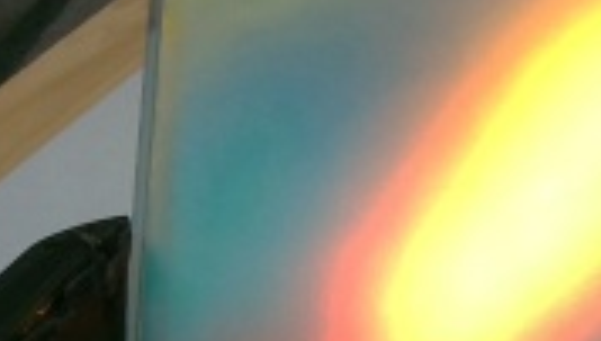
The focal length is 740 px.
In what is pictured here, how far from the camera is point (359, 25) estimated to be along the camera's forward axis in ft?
0.305

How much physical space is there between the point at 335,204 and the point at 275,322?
0.050 ft

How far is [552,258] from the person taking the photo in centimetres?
8.2

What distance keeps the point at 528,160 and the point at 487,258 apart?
1.3 centimetres

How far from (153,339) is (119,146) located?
0.962 ft

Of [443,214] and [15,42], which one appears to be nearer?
[443,214]

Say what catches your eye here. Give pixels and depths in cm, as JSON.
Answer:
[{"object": "case", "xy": [410, 254], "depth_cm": 8.3}]

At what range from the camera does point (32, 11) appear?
1.702m

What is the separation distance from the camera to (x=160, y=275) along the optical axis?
0.085m

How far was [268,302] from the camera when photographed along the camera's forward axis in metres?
0.083

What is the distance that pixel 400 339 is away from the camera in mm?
80

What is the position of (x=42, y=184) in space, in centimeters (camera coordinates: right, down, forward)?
(-12.3, 0.7, 36.1)

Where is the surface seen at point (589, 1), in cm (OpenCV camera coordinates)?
(3.7, -2.1, 9.3)

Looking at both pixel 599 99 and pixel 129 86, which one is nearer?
pixel 599 99

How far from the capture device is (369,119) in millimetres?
89

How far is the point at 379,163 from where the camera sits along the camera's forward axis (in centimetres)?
8.7

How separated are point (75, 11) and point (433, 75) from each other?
66.56 inches

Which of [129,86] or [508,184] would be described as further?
[129,86]
